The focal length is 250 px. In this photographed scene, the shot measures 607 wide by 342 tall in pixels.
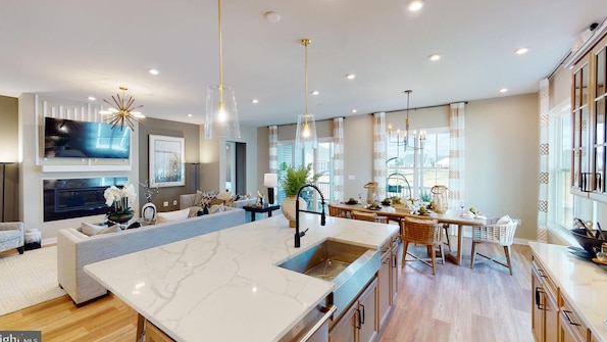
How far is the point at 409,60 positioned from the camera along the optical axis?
10.2 ft

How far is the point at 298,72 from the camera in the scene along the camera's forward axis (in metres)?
3.56

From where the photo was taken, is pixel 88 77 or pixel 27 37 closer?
pixel 27 37

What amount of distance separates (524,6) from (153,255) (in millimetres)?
3465

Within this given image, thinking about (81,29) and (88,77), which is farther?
(88,77)

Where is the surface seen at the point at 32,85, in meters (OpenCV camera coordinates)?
(-4.43, -1.40, 4.13)

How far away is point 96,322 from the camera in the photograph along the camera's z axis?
2533 mm

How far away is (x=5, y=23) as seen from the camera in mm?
2351

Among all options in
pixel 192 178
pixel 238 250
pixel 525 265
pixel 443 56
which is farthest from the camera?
pixel 192 178

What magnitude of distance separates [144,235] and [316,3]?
320 centimetres

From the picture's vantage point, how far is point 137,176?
6.29m

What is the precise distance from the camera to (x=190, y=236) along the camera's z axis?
3612mm

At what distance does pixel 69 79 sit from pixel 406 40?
480 cm

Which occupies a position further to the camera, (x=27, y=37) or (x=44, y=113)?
(x=44, y=113)

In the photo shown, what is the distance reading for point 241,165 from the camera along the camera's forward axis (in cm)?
850

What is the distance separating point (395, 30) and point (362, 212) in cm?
263

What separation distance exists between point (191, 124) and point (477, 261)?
25.4 feet

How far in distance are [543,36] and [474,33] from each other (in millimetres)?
760

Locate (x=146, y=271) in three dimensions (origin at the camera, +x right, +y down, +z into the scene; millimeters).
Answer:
(-898, 573, 1457)

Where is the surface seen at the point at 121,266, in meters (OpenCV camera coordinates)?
(-1.08, 0.57, 1.52)

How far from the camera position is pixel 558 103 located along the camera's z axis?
3.54m

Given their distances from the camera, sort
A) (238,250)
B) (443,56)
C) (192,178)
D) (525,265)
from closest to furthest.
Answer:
(238,250)
(443,56)
(525,265)
(192,178)

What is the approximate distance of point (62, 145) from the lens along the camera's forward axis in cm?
503
